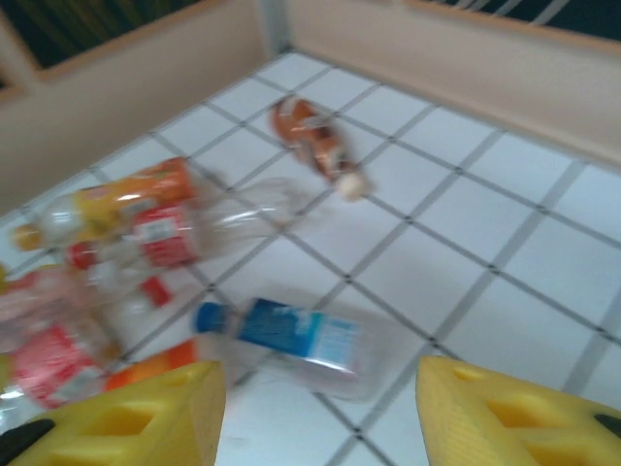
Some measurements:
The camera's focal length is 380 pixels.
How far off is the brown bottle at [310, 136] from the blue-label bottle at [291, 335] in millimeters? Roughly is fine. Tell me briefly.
They're about 252 mm apart.
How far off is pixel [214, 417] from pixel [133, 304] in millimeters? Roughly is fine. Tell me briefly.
They're about 341 mm apart.
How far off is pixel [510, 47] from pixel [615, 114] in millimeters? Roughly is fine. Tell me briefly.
They're about 141 mm apart.
